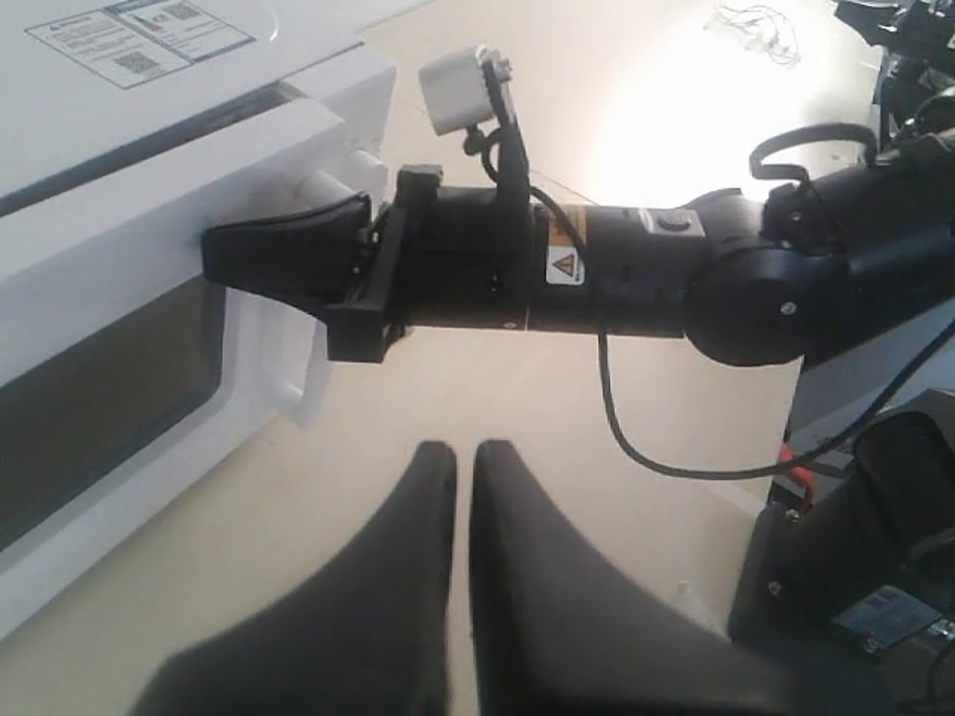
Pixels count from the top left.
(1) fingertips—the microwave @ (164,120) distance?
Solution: Around 10.8 in to the microwave @ (164,120).
